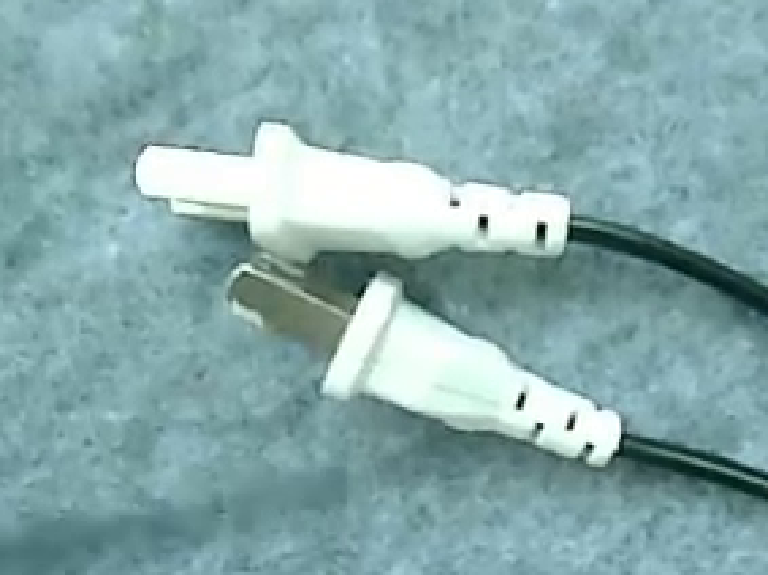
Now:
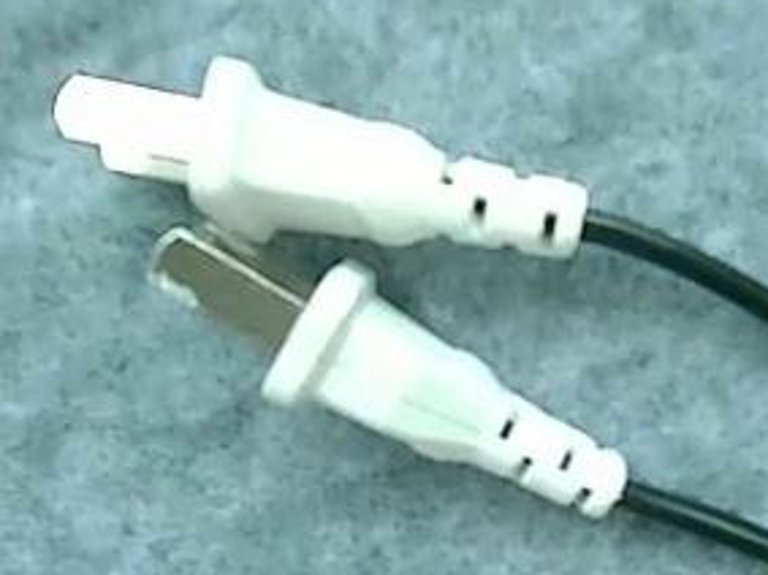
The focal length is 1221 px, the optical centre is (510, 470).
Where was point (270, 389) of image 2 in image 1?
[327, 388]
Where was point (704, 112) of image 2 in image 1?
[662, 123]
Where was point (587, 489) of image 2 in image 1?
[590, 444]
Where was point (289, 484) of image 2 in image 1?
[345, 460]
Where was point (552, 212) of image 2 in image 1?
[542, 221]
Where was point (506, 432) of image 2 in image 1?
[520, 403]
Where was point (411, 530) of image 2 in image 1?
[449, 489]
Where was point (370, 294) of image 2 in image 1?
[400, 299]
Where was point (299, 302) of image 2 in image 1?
[346, 315]
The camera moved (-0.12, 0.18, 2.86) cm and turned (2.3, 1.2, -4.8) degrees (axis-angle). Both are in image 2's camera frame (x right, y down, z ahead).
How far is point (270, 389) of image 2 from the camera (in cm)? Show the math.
Match in image 1: (327, 388)
Lens distortion: small
With the camera's turn undone = (327, 388) rotated by (-2.3, -1.2, 4.8) degrees = (307, 421)
Parallax in x = 307 - 270 = 37 px
Pixels from centre = 307 - 510 = -203 px
Depth = (focal length * move right - pixels from centre * move ahead) / parallax = (1221 * (-0.12) - (-203) * 2.86) / 37 = (-146.52 - (-580.58)) / 37 = 434.06 / 37 = 11.7 cm
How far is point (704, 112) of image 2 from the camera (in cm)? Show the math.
Match in image 1: (662, 123)
Lens distortion: small
With the camera's turn undone = (662, 123) rotated by (-2.3, -1.2, 4.8) degrees = (661, 189)
Parallax in y = 189 - 112 = 77 px
Pixels from centre = 189 - 470 = -281 px
Depth = (focal length * move down - pixels from centre * move ahead) / parallax = (1221 * 0.18 - (-281) * 2.86) / 77 = (219.78 - (-803.66)) / 77 = 1023.44 / 77 = 13.3 cm
